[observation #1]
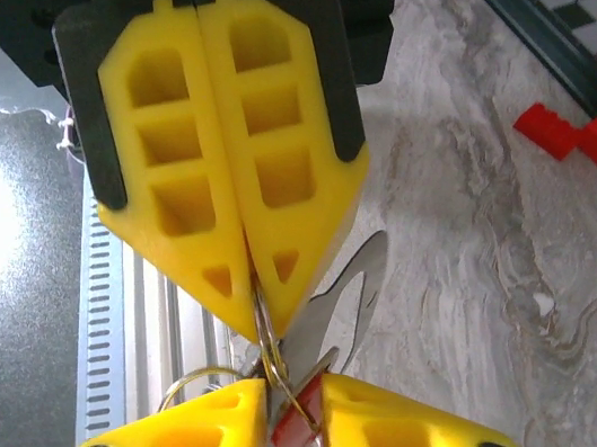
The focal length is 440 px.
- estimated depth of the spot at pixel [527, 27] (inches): 21.8
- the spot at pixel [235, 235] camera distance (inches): 3.1
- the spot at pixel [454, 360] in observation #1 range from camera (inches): 15.1
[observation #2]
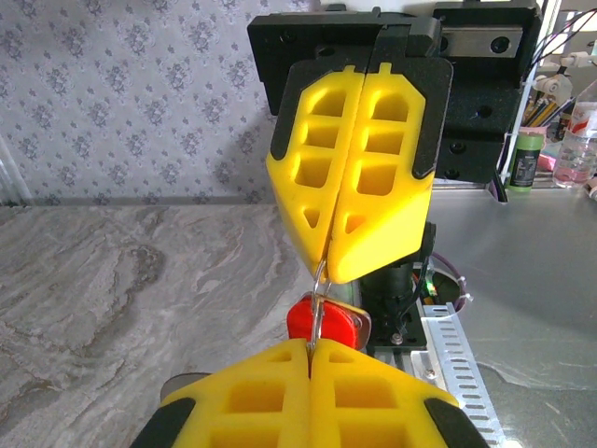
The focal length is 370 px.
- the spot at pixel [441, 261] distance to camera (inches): 21.1
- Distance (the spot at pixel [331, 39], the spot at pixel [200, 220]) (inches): 22.9
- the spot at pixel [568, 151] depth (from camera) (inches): 27.8
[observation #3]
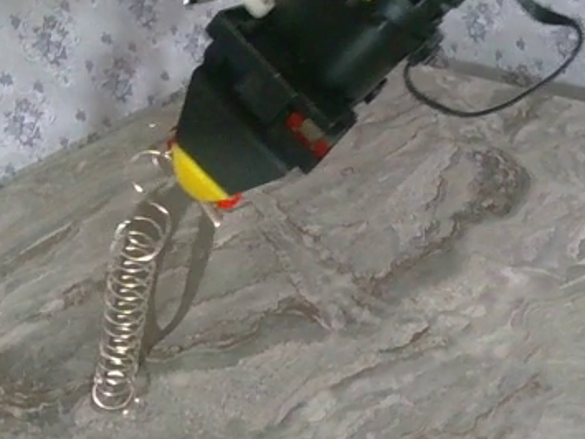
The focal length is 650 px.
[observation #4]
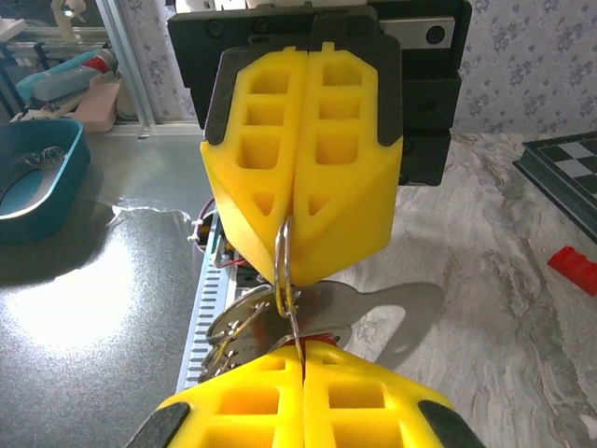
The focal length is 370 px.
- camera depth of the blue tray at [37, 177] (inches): 24.4
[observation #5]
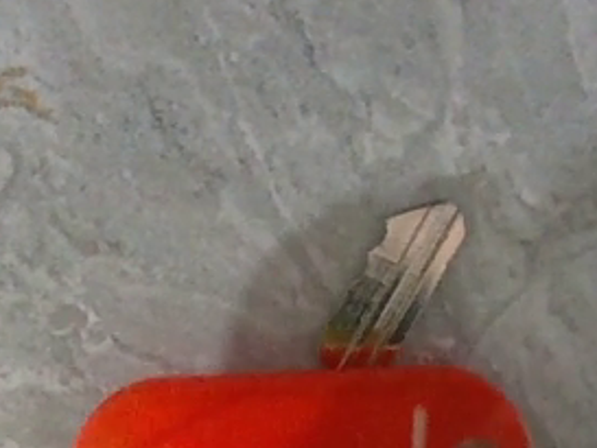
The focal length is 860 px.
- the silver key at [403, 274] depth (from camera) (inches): 3.7
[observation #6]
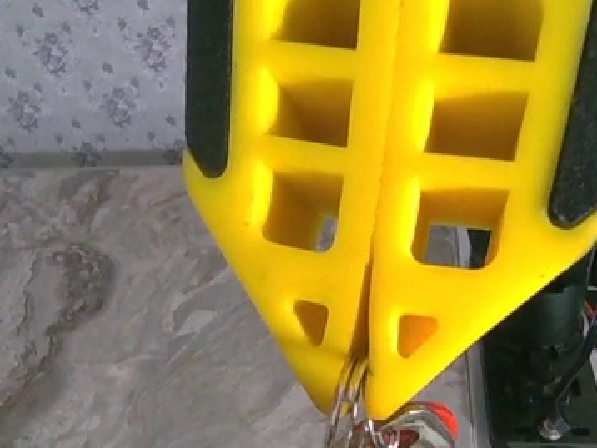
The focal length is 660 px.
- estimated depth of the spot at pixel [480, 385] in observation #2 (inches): 15.0
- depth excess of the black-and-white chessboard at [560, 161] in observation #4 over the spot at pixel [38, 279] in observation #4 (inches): 4.2
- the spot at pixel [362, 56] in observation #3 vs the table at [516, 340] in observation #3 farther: table at [516, 340] in observation #3
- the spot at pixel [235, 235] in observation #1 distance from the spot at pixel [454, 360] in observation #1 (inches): 14.1
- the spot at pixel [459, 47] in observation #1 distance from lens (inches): 22.0
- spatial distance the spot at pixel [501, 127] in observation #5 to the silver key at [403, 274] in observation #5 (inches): 0.7
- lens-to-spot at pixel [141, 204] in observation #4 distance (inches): 22.7
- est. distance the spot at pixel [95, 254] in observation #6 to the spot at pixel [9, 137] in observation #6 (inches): 12.0
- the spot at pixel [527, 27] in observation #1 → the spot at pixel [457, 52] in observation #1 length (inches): 3.6
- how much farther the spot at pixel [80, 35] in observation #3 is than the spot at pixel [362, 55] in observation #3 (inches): 17.3
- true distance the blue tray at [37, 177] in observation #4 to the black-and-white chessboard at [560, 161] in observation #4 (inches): 34.6
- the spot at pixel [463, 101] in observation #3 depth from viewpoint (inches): 26.5
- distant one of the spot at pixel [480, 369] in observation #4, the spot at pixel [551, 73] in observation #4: spot at pixel [551, 73] in observation #4
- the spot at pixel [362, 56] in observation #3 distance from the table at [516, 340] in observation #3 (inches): 9.0
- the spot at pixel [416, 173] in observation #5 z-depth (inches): 3.6
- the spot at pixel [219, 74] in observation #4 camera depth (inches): 4.1
